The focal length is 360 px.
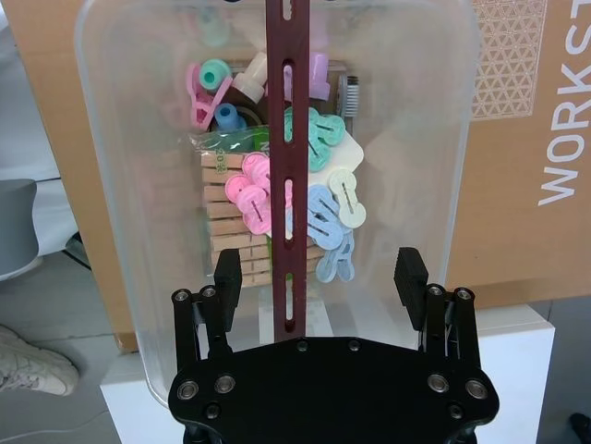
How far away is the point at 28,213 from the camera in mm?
369

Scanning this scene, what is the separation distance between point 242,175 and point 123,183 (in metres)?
0.12

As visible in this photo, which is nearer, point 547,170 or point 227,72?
point 227,72

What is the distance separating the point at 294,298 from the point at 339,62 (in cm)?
21.6

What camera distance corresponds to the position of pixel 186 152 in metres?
0.33

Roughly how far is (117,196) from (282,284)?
0.329ft

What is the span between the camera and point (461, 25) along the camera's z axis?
0.556 ft

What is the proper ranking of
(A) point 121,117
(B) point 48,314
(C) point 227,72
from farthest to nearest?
(B) point 48,314 → (C) point 227,72 → (A) point 121,117

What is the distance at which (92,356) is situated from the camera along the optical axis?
103.5cm

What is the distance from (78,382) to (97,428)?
8.48 inches

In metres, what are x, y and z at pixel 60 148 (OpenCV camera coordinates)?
(-0.214, -0.068, 0.329)

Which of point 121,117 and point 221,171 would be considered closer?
point 121,117

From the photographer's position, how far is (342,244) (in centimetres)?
33.6

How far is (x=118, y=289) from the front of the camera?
38.7cm

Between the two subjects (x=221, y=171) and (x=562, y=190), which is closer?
(x=221, y=171)

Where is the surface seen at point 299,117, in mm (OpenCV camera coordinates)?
(3, -47, 163)

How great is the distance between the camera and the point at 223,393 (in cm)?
10.9

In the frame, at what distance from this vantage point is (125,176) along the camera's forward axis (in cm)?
19.5

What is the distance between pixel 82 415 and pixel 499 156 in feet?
4.35

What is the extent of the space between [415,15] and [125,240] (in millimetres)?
196

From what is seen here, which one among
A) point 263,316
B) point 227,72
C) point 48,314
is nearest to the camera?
point 227,72

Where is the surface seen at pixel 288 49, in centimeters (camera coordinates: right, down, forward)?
(-0.2, -7.2, 15.1)

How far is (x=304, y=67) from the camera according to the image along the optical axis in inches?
6.11
